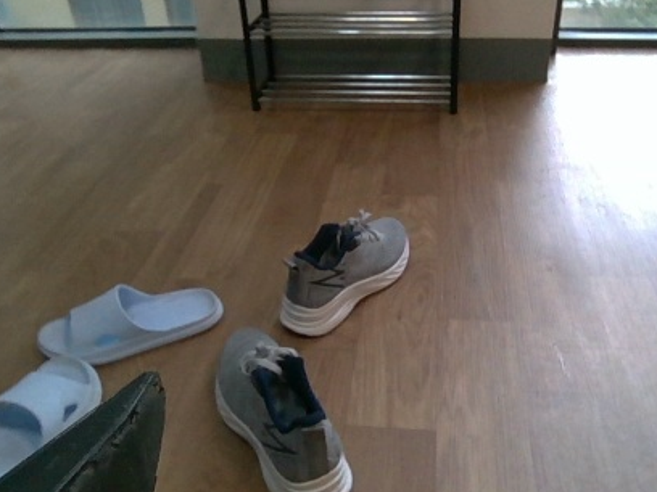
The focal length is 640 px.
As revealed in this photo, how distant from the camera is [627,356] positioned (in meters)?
0.786

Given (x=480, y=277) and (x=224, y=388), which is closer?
(x=224, y=388)

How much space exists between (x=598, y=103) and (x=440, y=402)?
42.61 inches

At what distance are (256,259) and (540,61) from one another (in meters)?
1.034

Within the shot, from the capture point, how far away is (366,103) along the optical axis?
158.0 centimetres

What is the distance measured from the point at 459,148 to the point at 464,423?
2.465 ft

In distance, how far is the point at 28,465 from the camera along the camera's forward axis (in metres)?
0.077

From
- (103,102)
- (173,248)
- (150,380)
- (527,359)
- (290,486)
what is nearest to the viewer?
(150,380)

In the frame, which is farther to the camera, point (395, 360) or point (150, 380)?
point (395, 360)

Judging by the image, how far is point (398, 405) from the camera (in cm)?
74.6

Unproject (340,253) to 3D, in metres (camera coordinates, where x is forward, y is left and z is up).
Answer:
(0.871, -0.018, -0.010)

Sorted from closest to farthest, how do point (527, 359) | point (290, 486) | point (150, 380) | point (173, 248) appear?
point (150, 380) < point (290, 486) < point (527, 359) < point (173, 248)

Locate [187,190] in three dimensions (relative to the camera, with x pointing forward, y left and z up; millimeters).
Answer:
(1235, 263, 104)

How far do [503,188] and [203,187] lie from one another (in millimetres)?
564

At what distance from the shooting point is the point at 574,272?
94.5 cm

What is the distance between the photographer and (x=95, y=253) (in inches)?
41.95

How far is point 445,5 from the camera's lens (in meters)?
1.593

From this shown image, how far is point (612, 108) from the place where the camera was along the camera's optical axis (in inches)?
58.60

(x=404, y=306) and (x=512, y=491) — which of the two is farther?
(x=404, y=306)

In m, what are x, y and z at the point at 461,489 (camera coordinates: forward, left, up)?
(0.646, -0.137, -0.251)

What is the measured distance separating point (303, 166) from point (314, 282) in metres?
0.499

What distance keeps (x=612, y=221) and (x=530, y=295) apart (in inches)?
10.95

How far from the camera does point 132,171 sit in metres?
1.316
